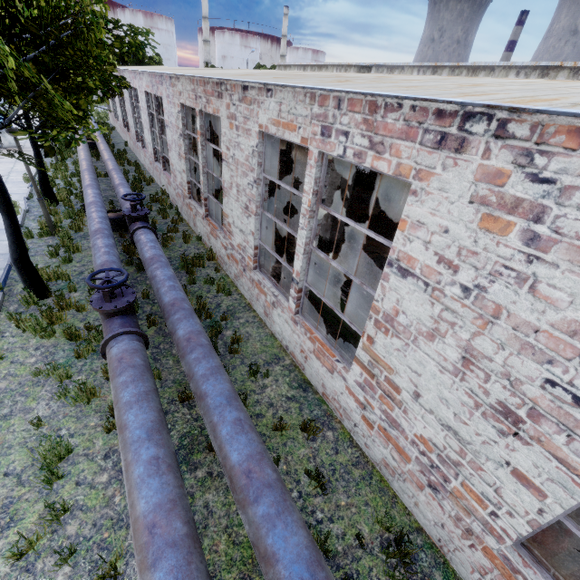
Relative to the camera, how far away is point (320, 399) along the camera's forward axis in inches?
227

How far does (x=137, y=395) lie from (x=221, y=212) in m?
7.51

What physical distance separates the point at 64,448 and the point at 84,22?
6848mm

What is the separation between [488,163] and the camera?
249 centimetres

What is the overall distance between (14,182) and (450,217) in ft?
62.0

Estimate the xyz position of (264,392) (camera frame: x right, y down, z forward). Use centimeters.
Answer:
(-51, 203, 573)

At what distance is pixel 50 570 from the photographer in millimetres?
3422

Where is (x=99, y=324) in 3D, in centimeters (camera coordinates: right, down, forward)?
(-410, 75, 624)

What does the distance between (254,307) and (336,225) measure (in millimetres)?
3736

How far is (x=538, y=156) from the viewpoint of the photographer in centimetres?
220

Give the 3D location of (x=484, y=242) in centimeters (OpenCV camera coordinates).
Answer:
(178, -44, 265)

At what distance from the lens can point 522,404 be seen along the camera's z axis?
8.80ft

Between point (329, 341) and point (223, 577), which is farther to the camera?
point (329, 341)

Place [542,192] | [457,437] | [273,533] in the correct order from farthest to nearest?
[457,437], [273,533], [542,192]

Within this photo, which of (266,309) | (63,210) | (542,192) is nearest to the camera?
(542,192)

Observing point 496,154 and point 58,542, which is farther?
point 58,542

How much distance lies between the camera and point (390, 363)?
4000mm

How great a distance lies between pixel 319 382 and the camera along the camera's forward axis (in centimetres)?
577

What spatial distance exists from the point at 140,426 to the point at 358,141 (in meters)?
4.49

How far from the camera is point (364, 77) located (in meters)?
6.74

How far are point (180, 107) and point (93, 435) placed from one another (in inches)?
380

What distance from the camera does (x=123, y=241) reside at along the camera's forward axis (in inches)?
368

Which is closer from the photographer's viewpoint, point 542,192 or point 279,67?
point 542,192
